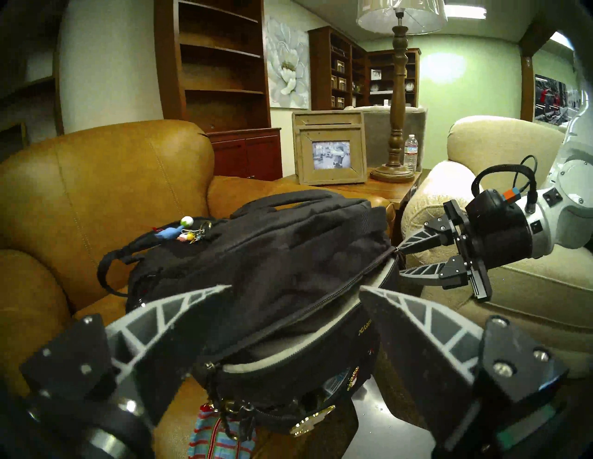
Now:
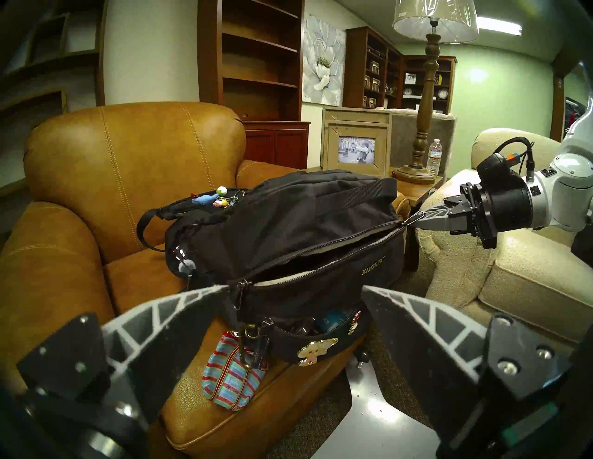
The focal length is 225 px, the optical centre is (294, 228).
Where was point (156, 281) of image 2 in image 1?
hidden
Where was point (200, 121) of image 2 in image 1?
[161, 141]
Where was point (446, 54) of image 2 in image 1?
[410, 46]
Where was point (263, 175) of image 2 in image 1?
[235, 192]
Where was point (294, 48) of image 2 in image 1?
[257, 54]
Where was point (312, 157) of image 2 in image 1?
[286, 165]
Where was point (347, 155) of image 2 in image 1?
[322, 161]
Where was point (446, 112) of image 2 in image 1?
[414, 104]
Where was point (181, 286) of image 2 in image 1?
hidden
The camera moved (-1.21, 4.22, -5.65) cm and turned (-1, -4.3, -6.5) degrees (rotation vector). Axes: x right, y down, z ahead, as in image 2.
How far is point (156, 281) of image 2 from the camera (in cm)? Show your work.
In image 1: hidden, so can't triangulate
Depth by eye ~ 48.9 cm
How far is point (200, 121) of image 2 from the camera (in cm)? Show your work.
In image 1: (161, 141)
Lens distortion: too large to triangulate
Depth by eye ~ 79.2 cm
